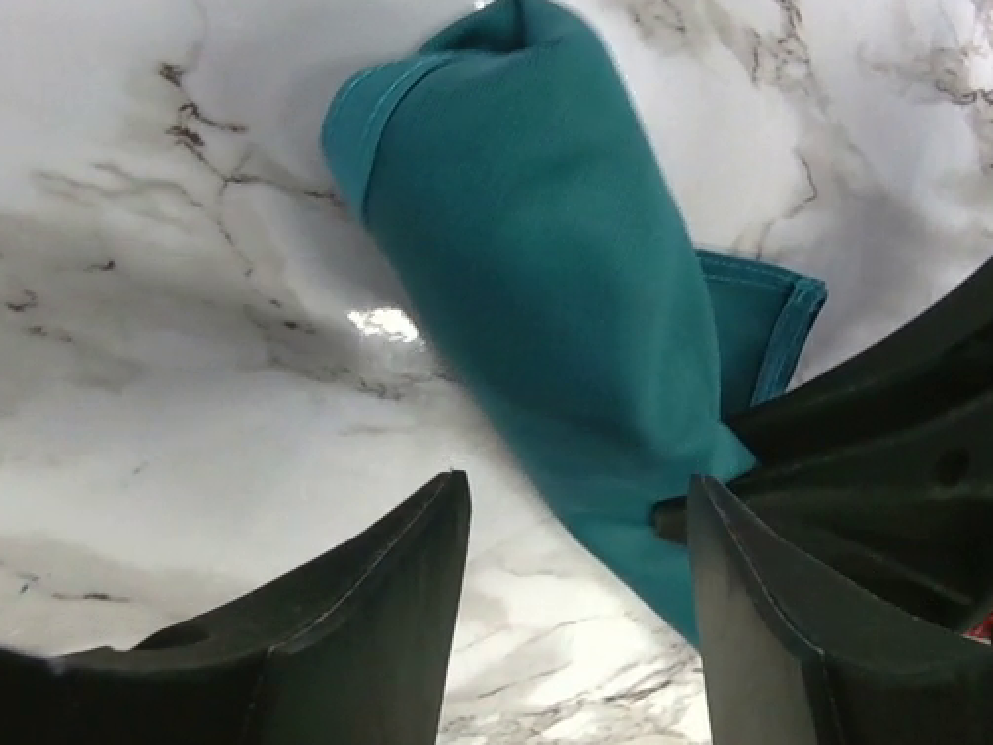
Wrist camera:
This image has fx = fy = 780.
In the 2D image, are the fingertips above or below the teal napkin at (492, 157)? below
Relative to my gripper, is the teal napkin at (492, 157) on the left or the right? left
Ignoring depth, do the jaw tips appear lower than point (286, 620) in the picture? no
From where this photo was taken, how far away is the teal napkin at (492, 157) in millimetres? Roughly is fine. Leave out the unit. 132
